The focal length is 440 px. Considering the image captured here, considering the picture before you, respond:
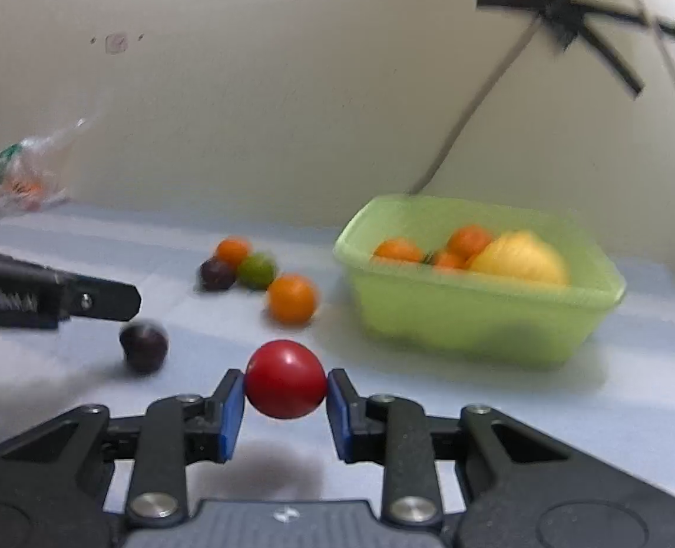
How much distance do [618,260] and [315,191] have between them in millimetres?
359

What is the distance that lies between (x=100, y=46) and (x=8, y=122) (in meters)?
0.23

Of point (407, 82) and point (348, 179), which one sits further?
point (348, 179)

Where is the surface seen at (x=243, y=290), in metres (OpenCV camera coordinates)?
(-0.070, 0.012, 0.321)

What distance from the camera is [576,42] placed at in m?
0.35

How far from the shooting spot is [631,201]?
0.40 m

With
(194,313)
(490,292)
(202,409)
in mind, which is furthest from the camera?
(194,313)

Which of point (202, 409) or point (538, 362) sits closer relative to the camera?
point (202, 409)

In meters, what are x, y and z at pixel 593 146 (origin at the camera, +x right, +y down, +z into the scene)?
(0.272, -0.132, 0.386)

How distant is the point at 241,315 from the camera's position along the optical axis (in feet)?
0.94

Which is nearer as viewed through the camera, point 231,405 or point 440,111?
point 231,405

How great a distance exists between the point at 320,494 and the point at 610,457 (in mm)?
143

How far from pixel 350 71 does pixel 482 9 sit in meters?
0.15

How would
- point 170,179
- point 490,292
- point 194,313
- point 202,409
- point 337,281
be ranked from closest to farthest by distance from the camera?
1. point 202,409
2. point 490,292
3. point 194,313
4. point 337,281
5. point 170,179

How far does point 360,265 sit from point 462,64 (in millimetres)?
286

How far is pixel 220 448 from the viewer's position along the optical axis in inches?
3.64

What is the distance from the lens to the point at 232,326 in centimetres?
27.5

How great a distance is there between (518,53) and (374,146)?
0.18m

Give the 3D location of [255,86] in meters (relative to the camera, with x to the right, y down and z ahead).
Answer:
(-0.084, -0.202, 0.430)

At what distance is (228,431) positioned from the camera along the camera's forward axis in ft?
0.32

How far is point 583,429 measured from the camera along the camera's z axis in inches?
7.45

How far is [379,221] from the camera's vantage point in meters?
0.35

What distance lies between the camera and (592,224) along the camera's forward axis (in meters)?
0.42
